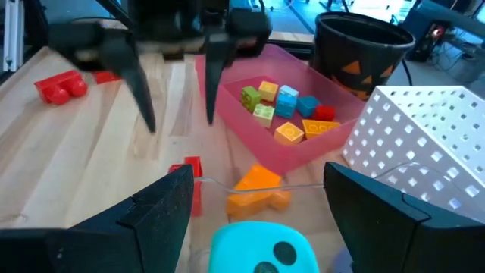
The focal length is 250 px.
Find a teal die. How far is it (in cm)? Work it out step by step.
Pixel: (261, 246)
Edges: (211, 247), (311, 247)
Span in pixels = 311 - 211 = 100 px
True span ~ 7.7 cm
Depth = focal length * true span / span in pixels = 250 * 7.7 / 100 = 19.2 cm
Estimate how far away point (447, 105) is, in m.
0.356
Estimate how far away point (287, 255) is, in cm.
18.2
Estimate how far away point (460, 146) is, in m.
0.344
